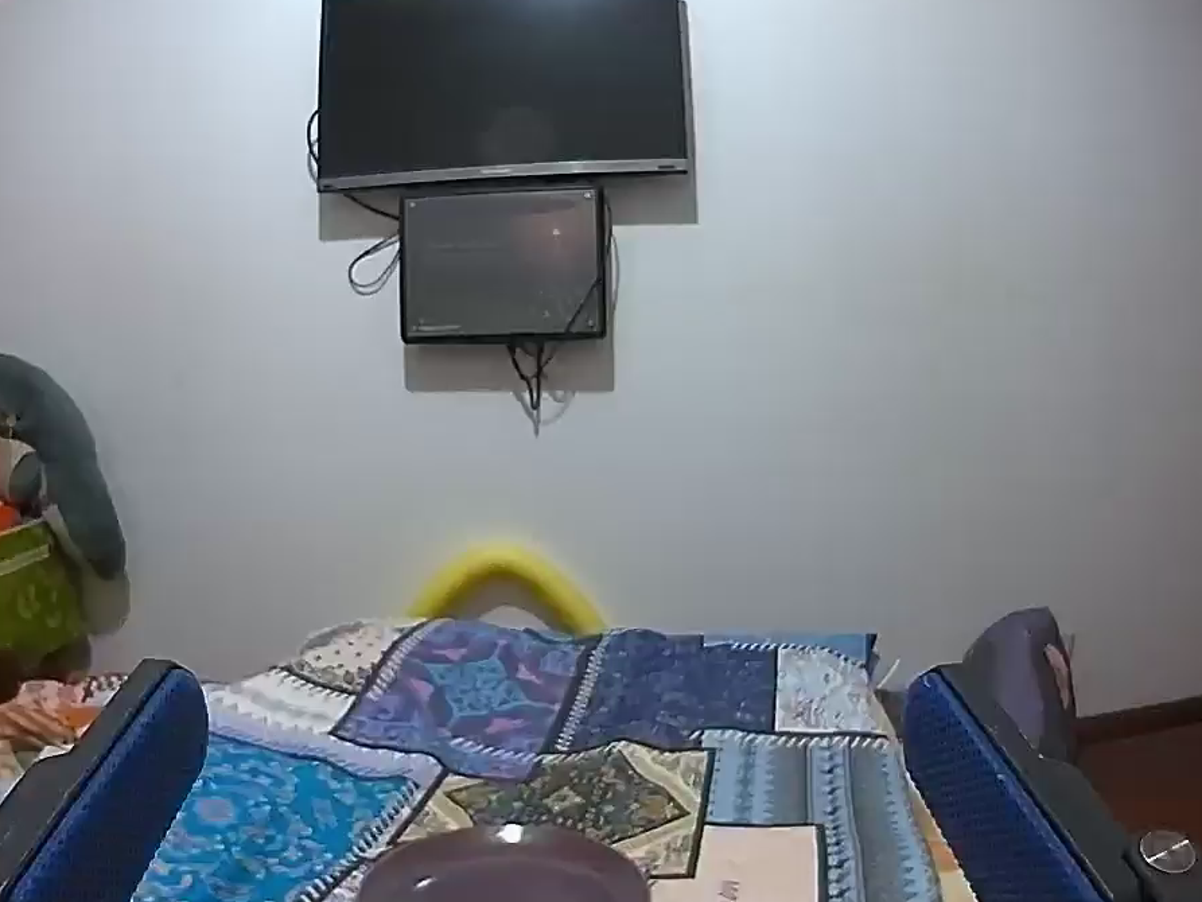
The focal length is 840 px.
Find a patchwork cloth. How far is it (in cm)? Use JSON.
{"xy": [474, 695], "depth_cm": 83.1}
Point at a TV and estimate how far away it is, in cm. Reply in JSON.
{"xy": [525, 69], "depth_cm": 149.5}
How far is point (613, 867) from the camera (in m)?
0.541
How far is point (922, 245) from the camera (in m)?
1.518
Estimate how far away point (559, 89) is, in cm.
149.4
